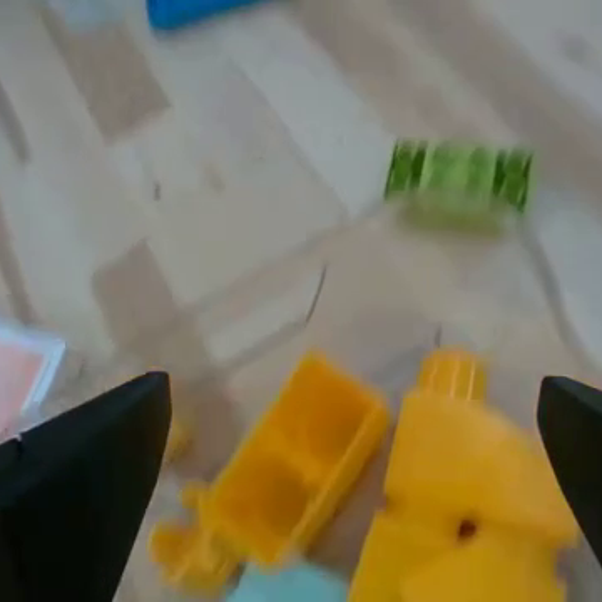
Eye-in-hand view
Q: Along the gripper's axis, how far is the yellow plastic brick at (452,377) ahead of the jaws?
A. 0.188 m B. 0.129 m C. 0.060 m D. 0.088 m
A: D
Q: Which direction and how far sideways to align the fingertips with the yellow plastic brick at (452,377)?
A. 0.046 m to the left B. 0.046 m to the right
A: B
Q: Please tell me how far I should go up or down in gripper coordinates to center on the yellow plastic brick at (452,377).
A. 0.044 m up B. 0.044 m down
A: B
